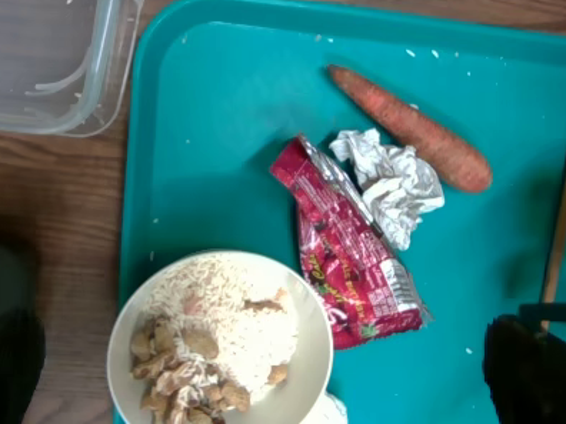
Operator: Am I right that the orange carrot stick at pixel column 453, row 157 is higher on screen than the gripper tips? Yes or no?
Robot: Yes.
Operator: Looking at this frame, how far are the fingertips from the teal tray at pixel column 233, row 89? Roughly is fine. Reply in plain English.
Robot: Looks like 20 cm.
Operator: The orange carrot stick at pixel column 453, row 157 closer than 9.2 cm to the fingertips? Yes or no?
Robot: no
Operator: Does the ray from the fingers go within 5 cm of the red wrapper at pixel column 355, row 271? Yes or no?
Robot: no
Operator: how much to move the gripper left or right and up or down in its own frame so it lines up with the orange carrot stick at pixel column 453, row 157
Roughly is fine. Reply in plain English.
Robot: It's 11 cm right and 4 cm down in the gripper's frame.
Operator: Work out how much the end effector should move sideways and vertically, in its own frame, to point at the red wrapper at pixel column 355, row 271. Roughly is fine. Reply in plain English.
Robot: In the gripper frame, pointing the fingers straight at the red wrapper at pixel column 355, row 271 calls for a shift of 5 cm right and 10 cm down.
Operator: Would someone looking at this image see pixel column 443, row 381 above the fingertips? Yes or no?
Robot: No.
